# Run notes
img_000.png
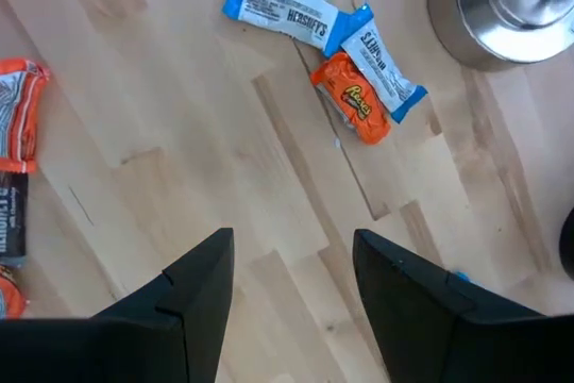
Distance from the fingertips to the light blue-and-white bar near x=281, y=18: 203mm.
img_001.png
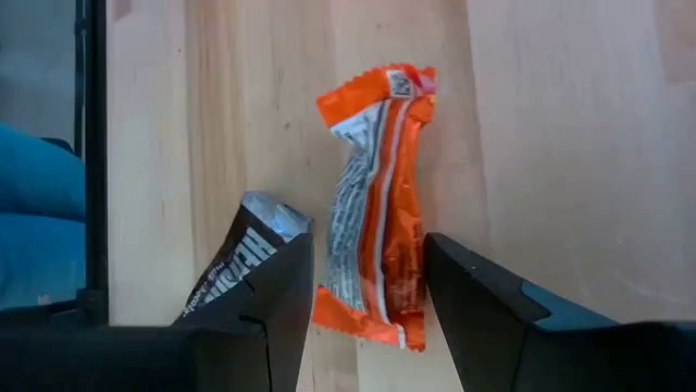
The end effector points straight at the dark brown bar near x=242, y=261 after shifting 48mm to the left and 12mm down.
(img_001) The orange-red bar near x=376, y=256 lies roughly 13mm from the fingertips.
